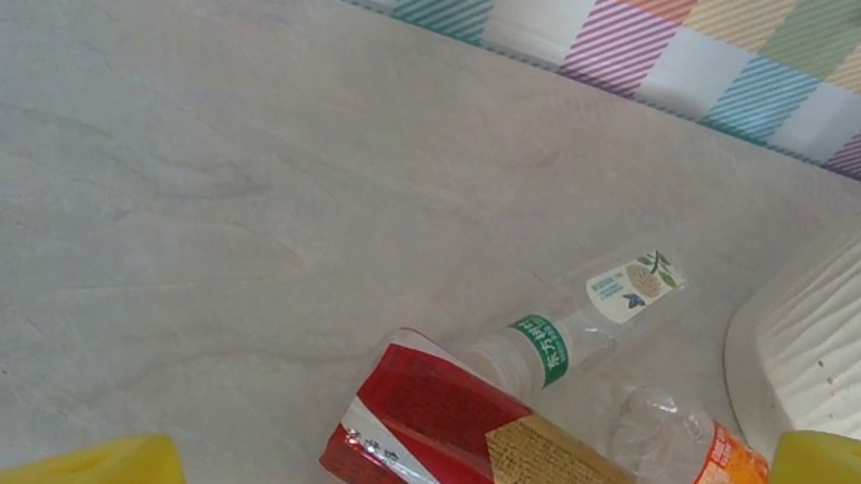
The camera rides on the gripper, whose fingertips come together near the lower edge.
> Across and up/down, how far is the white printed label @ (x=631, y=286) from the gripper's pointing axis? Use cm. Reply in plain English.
It's 9.5 centimetres right and 10.5 centimetres down in the gripper's frame.
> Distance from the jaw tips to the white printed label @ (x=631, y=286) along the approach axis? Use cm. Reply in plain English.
23.6 centimetres more.
